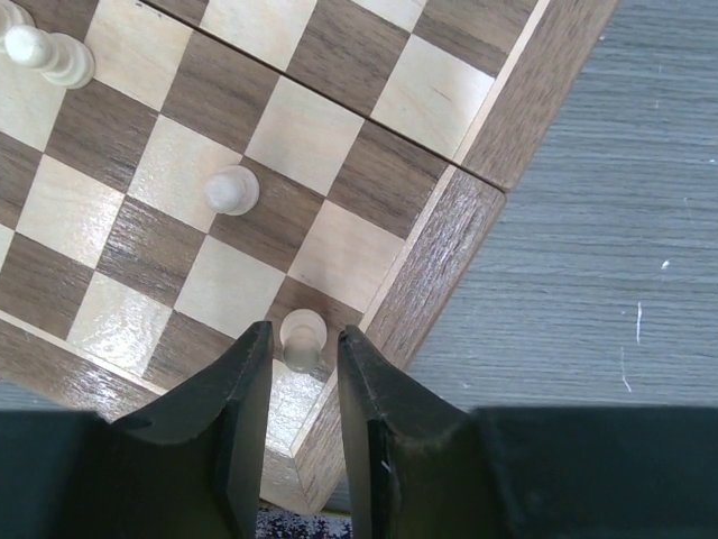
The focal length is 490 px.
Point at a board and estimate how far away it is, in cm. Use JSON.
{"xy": [42, 249], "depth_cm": 17.0}
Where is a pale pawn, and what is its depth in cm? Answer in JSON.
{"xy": [54, 55], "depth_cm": 13.7}
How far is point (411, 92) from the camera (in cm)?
15.6
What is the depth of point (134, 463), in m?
0.044
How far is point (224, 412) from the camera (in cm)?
7.9
